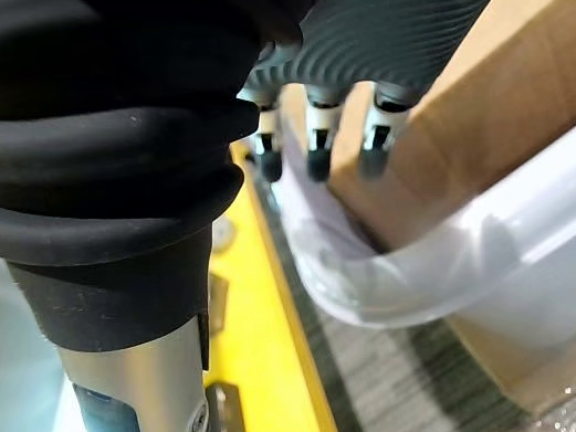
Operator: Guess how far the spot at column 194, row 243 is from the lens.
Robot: About 6.3 centimeters.
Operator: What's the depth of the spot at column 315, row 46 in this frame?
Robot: The camera is 8.2 centimeters from the spot at column 315, row 46.
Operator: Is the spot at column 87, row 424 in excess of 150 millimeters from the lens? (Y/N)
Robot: N
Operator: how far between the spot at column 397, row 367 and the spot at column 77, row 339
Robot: Approximately 60.5 centimeters.
